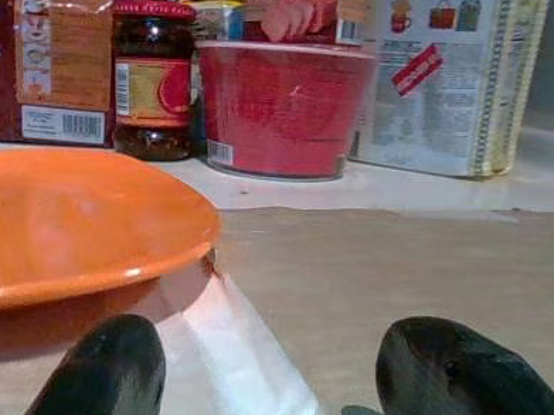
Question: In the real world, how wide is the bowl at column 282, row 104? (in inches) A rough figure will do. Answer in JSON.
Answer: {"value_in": 4}

